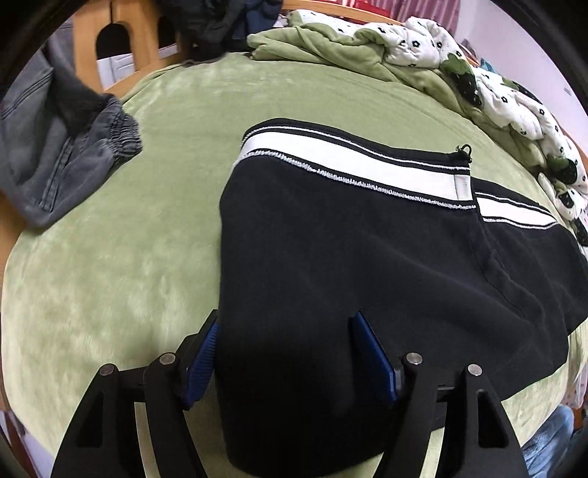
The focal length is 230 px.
When you look at this picture and think about how far things are from the camera, which would you say is nearer, the surface at column 362, row 104 or the surface at column 168, row 313? Answer: The surface at column 168, row 313.
The surface at column 320, row 364 and the surface at column 445, row 126: how much farther off is the second one? No need to be exact. Answer: 10 in.
Tell me how far into the scene the surface at column 246, row 189 sits, measured from the camera. No need to be exact. Answer: 6 in.
What is the depth value of the surface at column 435, row 324? No need to be exact. Answer: 5 in.
Straight-line distance, the surface at column 168, row 313 to the surface at column 246, row 189? No need to be exact. Answer: 4 in.
distance from camera to the surface at column 282, row 298? No need to be exact. Answer: 5 in.
